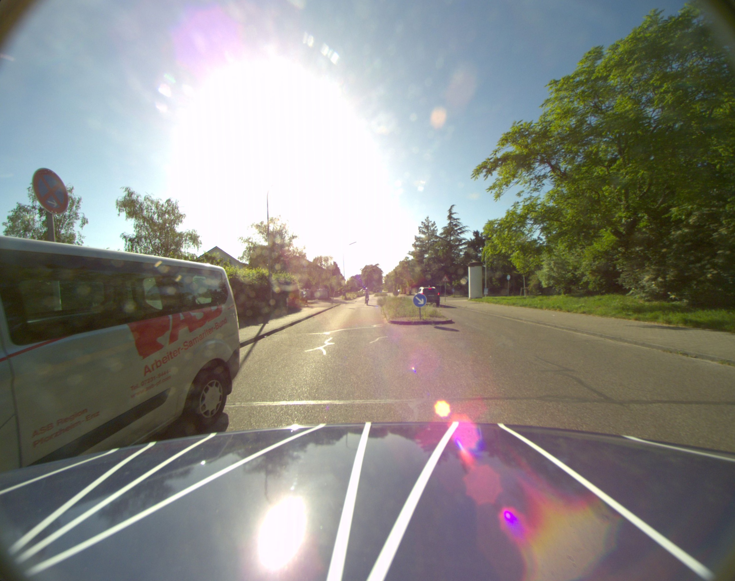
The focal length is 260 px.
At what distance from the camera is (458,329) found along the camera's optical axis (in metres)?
10.3

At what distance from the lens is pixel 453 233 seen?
208ft

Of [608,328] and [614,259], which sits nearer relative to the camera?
[608,328]

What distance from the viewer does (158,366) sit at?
2392 millimetres

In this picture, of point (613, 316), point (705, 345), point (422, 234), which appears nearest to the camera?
point (705, 345)

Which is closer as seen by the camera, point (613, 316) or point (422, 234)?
point (613, 316)

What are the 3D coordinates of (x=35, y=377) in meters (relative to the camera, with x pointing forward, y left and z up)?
(1.55, 2.01, -0.51)

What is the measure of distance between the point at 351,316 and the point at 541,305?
12.1m

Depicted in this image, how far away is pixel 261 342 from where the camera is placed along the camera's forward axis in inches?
350

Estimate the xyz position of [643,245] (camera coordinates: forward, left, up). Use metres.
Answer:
(11.50, -12.24, 2.12)

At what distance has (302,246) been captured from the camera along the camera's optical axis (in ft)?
146

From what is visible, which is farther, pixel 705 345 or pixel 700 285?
pixel 700 285

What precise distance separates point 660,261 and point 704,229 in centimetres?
201

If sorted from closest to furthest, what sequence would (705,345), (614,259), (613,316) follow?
(705,345)
(613,316)
(614,259)

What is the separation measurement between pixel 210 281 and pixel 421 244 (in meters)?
60.0

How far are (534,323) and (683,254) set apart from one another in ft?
19.8

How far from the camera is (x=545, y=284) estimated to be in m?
18.4

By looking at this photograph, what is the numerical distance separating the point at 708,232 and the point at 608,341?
6.93 metres

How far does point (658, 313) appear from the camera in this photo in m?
10.1

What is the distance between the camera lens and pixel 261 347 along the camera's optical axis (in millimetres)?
7965

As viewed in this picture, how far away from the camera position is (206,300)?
10.8 feet

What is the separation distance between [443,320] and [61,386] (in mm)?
11708

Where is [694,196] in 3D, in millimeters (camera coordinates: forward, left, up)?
(11358, -14311, 4256)
